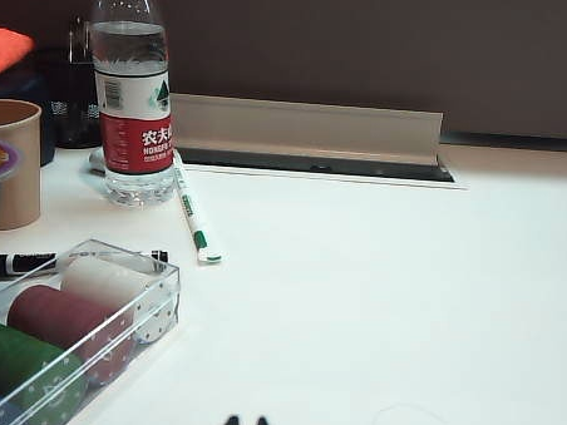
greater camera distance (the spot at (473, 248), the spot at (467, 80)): the spot at (467, 80)
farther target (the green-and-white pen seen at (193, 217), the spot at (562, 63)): the spot at (562, 63)
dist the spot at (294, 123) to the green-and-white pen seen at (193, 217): 25cm
